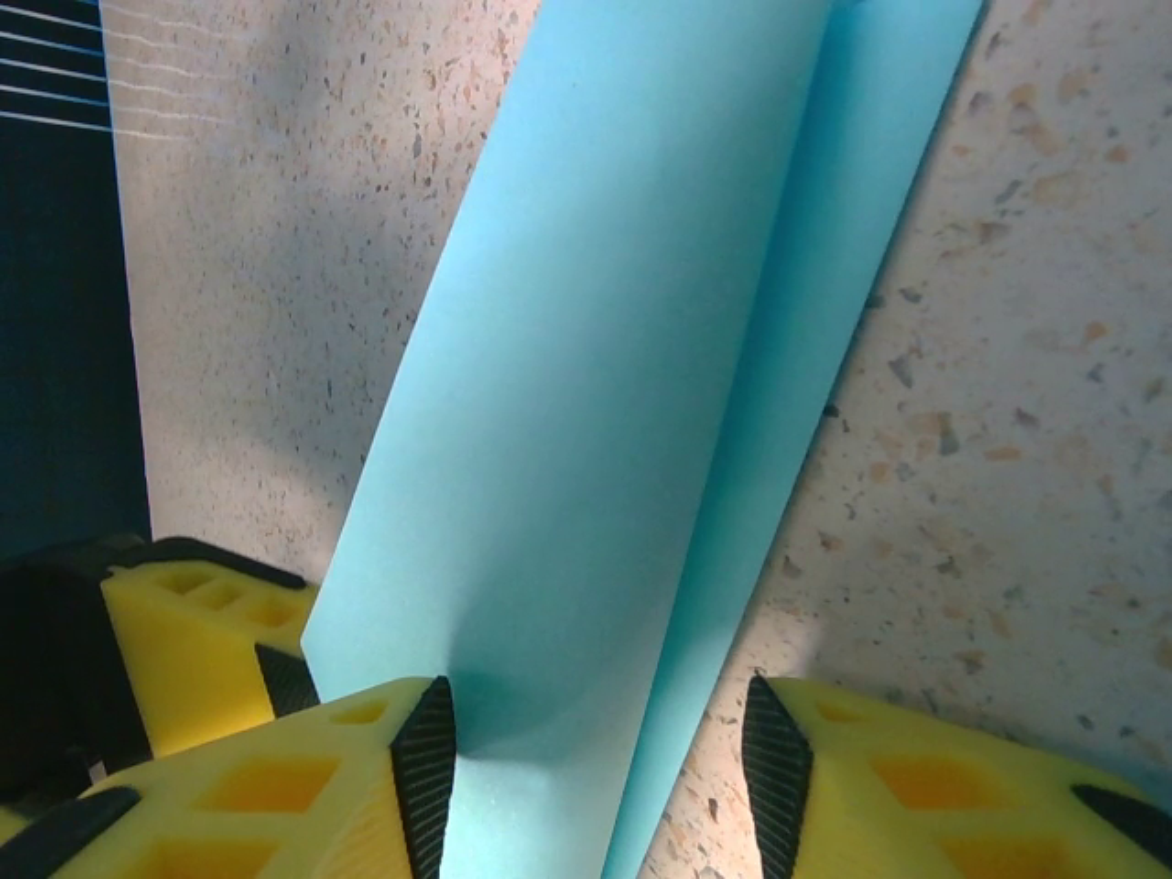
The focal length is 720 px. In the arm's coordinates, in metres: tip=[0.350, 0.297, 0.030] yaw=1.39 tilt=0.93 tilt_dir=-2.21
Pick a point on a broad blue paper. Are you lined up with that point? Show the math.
Broad blue paper: at (510, 557)
Going straight down, the gripper lands at: (700, 673)
Offset right in the picture: about -0.018 m
Offset up in the picture: about 0.017 m
Picture right, in the arm's axes = (cos(yaw), sin(yaw)) = (cos(1.39), sin(1.39)) = (0.180, 0.984)
Picture up, in the arm's axes = (-sin(yaw), cos(yaw)) = (-0.984, 0.180)
Move = offset right * picture right + offset up * picture up = -0.018 * (0.180, 0.984) + 0.017 * (-0.984, 0.180) = (-0.020, -0.015) m
Goal = tip + move = (0.350, 0.297) + (-0.020, -0.015) = (0.330, 0.282) m
Length of the move = sqrt((-0.020)^2 + (-0.015)^2) = 0.025 m
Lined up (within 0.02 m)? 0.025 >= 0.02, so no
